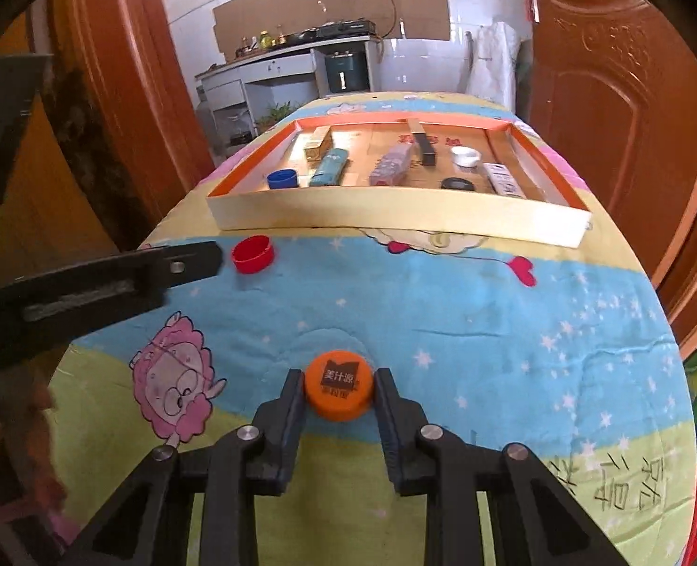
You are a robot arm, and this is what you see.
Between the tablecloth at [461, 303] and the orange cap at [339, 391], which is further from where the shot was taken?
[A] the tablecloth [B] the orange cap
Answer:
A
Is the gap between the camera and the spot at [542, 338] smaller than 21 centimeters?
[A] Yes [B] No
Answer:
A
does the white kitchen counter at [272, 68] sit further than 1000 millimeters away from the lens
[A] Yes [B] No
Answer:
A
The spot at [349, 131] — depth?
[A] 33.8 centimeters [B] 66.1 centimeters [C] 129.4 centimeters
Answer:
A
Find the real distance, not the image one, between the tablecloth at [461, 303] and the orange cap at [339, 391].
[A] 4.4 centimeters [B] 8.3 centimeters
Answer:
B
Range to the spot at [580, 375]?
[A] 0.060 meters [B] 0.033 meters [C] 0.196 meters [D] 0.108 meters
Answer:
D
